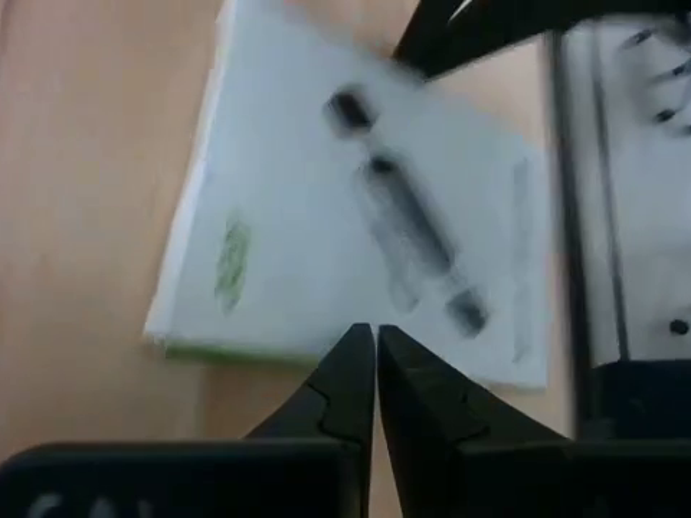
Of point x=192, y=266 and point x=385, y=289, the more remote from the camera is point x=385, y=289.
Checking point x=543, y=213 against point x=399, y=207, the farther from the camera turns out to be point x=543, y=213.
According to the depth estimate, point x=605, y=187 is 192.5cm from the camera.
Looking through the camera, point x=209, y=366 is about 10.6cm away.
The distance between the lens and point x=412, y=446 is 7.5cm.
